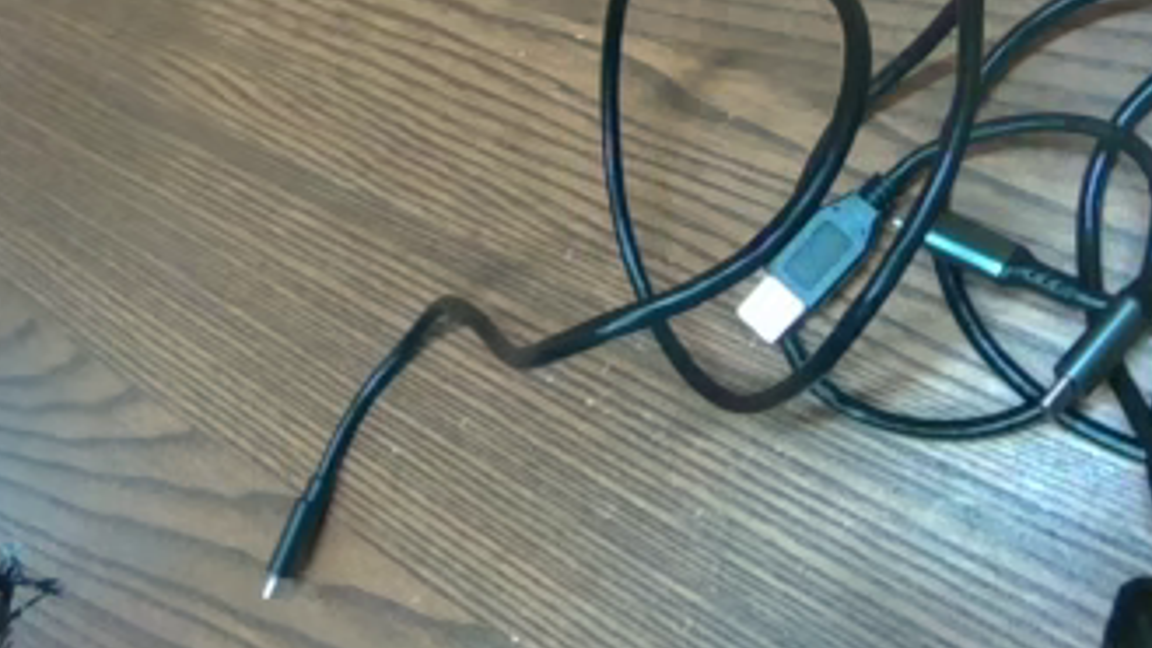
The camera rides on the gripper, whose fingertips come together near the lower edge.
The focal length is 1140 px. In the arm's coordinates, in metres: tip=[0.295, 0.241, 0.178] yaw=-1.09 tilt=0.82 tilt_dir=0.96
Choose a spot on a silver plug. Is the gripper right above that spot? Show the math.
Silver plug: at (803, 274)
Spot straight below the gripper: (916, 575)
Error right in the image ≈ -0.020 m
Error up in the image ≈ 0.070 m
Image right, in the arm's axes = (cos(yaw), sin(yaw)) = (cos(-1.09), sin(-1.09)) = (0.462, -0.887)
Image up, in the arm's axes = (-sin(yaw), cos(yaw)) = (0.887, 0.462)
Move = error right × image right + error up × image up = -0.020 × (0.462, -0.887) + 0.070 × (0.887, 0.462) = (0.053, 0.050) m
Target = tip + move = (0.295, 0.241) + (0.053, 0.050) = (0.348, 0.291) m
Length of the move = √(0.053² + 0.050²) = 0.073 m
Lined up (within 0.02 m)? 0.073 ≥ 0.02, so no
